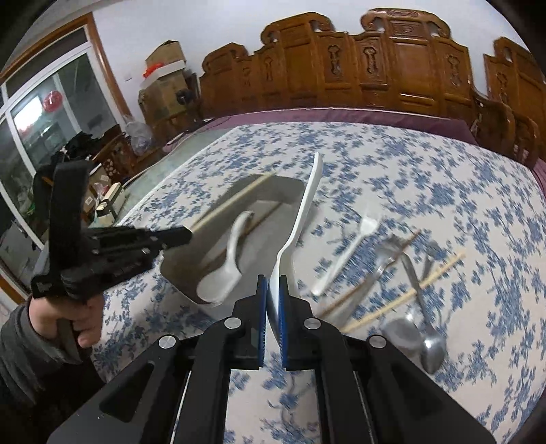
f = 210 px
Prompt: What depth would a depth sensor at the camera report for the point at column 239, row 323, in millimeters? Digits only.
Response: 77

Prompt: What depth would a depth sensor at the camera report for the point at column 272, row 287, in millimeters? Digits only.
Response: 116

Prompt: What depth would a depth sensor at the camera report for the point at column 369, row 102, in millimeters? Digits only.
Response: 915

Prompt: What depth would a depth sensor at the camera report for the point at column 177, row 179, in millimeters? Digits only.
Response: 556

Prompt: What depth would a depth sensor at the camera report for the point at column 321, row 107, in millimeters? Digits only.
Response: 1106

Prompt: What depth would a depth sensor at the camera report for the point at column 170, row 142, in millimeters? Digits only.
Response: 1427

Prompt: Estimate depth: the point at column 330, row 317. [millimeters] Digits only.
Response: 197

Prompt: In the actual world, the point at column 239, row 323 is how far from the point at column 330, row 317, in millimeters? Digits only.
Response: 149

